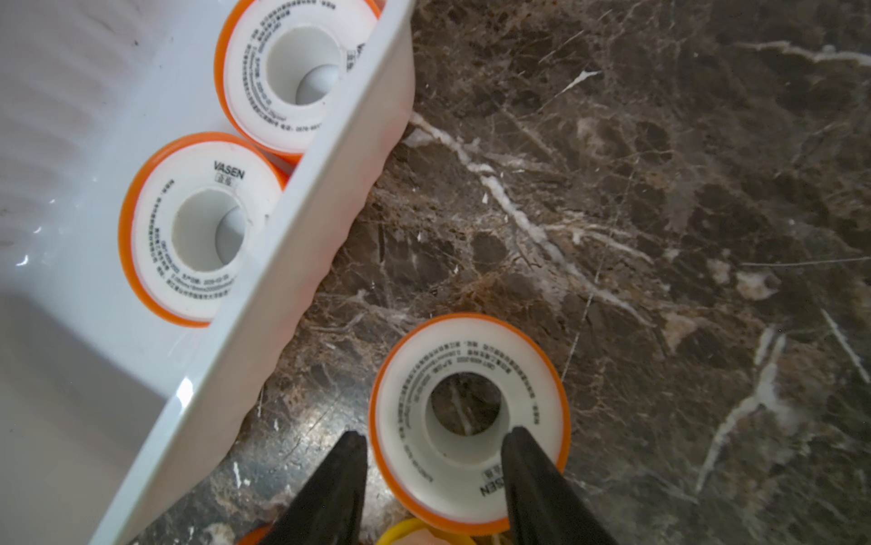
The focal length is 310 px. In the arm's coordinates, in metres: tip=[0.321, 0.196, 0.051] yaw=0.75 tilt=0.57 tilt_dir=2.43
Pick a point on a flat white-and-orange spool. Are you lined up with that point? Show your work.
Flat white-and-orange spool: pixel (472, 364)
Spot straight below the gripper: (442, 403)
Gap right in the image ≈ 0.012 m
Gap up in the image ≈ 0.020 m
Image right, in the arm's axes = (cos(yaw), sin(yaw)) = (cos(0.75), sin(0.75)) = (0.732, 0.682)
Image up, in the arm's axes = (-sin(yaw), cos(yaw)) = (-0.682, 0.732)
Move = gap right × image right + gap up × image up = 0.012 × (0.732, 0.682) + 0.020 × (-0.682, 0.732) = (-0.005, 0.023) m
New position = tip + move = (0.321, 0.196) + (-0.005, 0.023) = (0.316, 0.219) m
Length of the move = √((-0.005)² + 0.023²) = 0.024 m
Lined up (within 0.02 m)? 0.024 ≥ 0.02, so no
